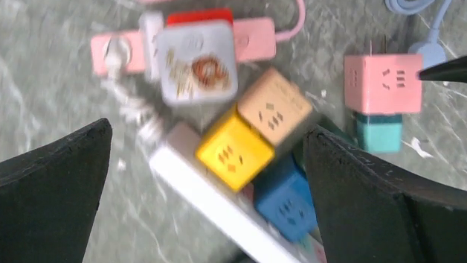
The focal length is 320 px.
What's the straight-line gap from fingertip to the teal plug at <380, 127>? 0.260m.
